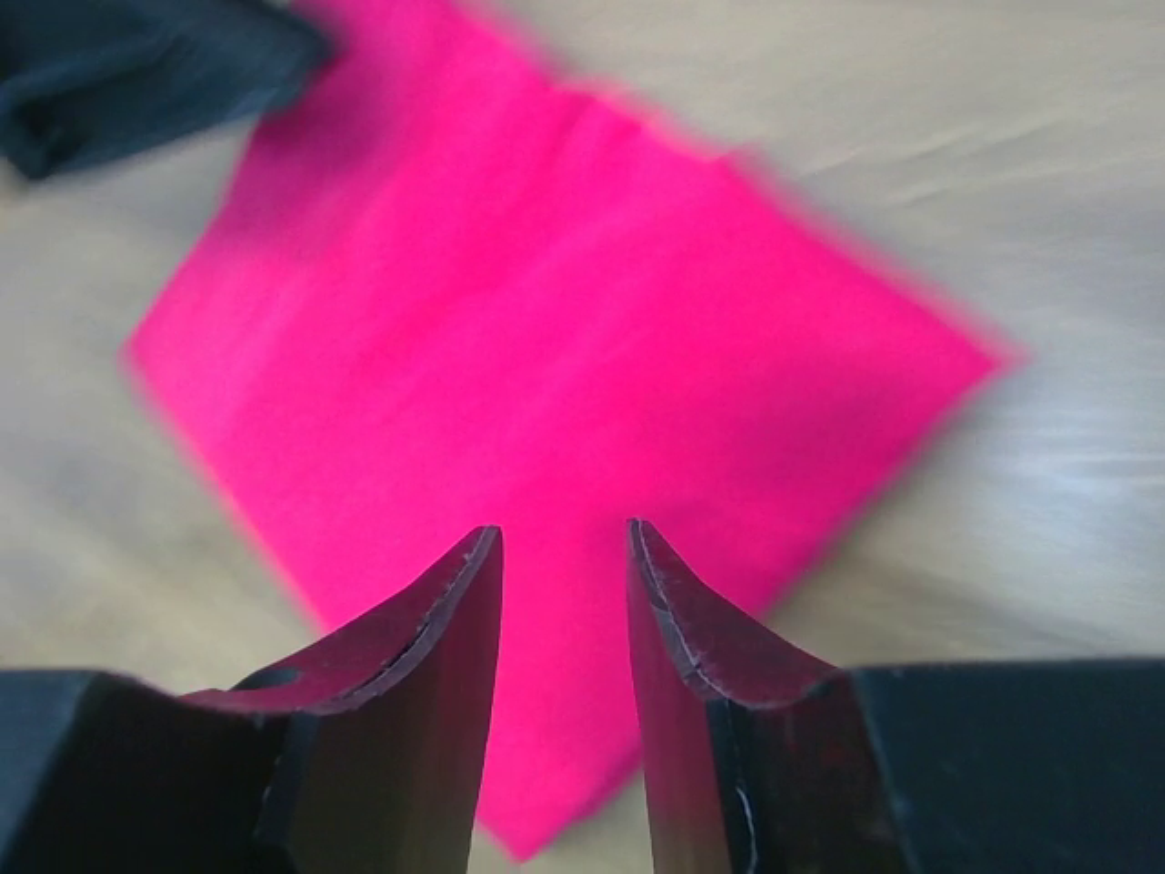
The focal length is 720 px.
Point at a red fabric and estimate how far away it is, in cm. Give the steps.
Pixel: (466, 304)
Opposite edges: (295, 587), (690, 147)
Span in the image = sqrt((690 - 295)^2 + (587 - 147)^2) = 591 px
Real span: about 21.1 cm
Depth = focal length * real span / span in the image = 720 * 21.1 / 591 = 25.7 cm
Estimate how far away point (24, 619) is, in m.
0.40
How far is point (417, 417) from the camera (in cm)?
26.4
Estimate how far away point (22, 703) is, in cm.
3.3
